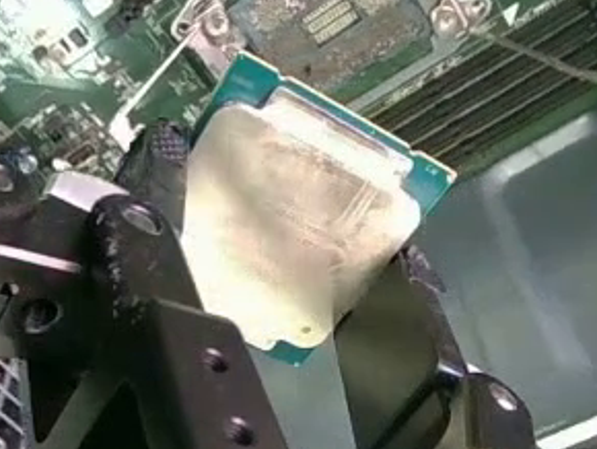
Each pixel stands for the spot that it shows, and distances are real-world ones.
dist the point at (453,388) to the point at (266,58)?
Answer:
21.1 cm
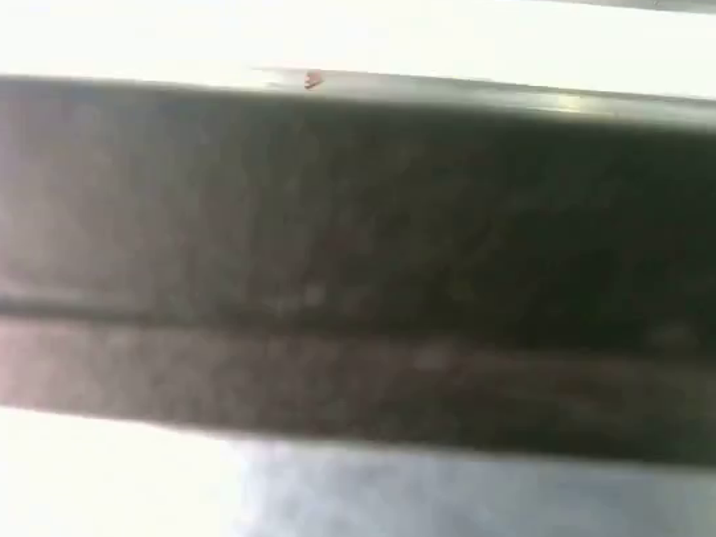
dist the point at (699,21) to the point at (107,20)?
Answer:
22.7 cm
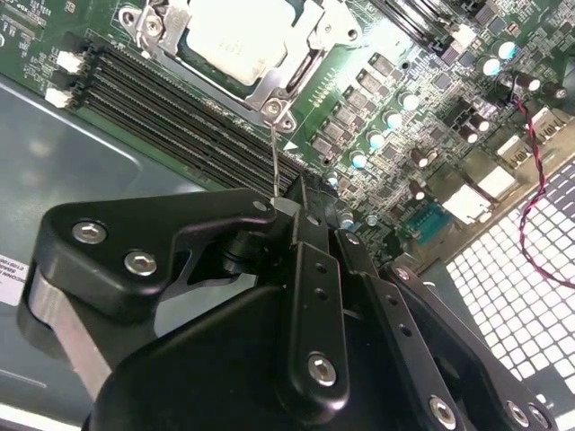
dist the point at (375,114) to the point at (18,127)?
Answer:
19.4 cm
